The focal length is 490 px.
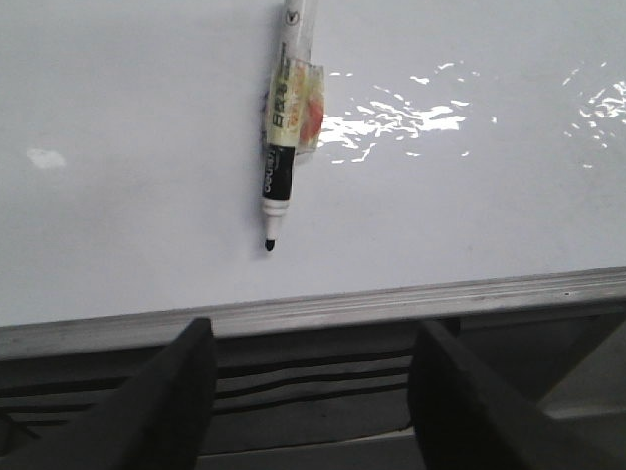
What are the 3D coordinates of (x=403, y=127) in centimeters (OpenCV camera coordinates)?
(4.8, -5.6, 25.7)

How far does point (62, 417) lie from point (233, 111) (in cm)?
35.0

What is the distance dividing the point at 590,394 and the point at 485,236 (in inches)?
18.71

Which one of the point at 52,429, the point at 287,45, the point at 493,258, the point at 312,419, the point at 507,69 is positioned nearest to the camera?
the point at 287,45

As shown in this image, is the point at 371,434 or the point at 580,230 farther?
the point at 371,434

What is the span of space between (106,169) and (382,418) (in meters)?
0.444

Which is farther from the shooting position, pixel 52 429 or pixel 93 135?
pixel 52 429

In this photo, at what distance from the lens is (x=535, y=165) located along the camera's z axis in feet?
0.881

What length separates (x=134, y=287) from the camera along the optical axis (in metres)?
0.268

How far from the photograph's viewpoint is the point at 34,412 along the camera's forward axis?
1.427 feet

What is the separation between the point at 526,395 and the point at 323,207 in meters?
0.472

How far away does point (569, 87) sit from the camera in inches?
10.15

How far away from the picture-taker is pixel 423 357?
0.105 metres

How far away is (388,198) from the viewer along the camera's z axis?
0.267 metres

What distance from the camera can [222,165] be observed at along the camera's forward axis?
10.02 inches

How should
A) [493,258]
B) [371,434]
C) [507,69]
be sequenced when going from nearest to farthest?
[507,69] < [493,258] < [371,434]

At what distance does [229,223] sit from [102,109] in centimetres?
8.4

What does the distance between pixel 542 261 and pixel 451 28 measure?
0.141 meters

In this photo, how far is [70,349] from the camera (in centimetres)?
27.0

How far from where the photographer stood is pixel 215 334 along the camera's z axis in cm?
27.6

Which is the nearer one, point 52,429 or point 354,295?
point 354,295

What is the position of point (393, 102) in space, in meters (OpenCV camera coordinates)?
(0.042, -0.069, 0.252)

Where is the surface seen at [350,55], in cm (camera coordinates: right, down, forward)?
(1.9, -9.1, 24.4)
